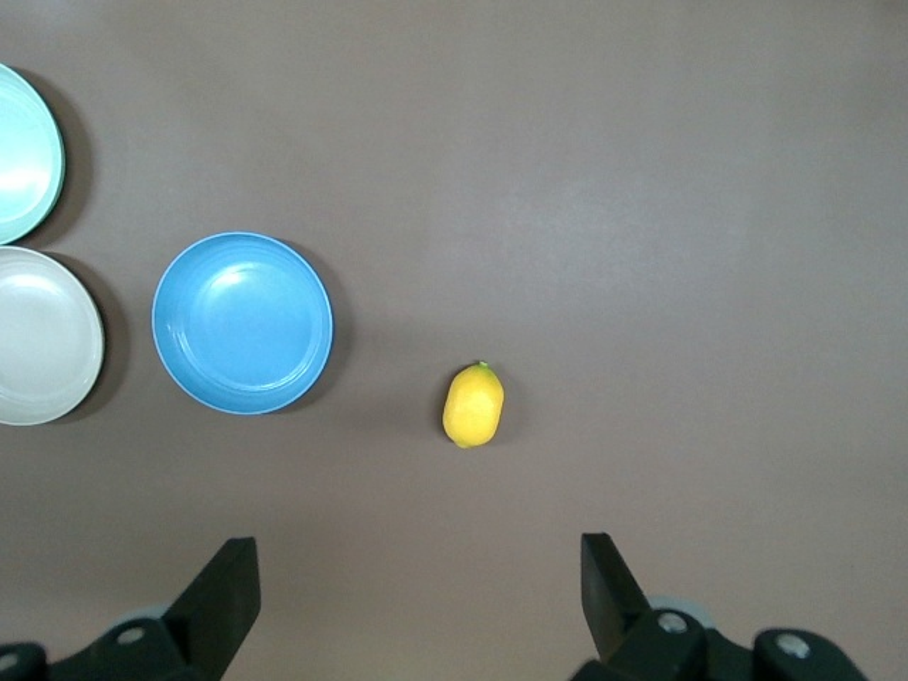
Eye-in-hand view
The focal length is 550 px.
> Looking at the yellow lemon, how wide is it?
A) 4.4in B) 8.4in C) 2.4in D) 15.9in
C) 2.4in
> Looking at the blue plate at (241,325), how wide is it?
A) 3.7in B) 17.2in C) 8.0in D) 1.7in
C) 8.0in
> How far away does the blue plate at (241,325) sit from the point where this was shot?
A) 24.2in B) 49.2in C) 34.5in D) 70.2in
A) 24.2in
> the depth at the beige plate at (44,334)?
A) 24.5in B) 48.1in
A) 24.5in
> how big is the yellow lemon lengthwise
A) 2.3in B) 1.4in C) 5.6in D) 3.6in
D) 3.6in
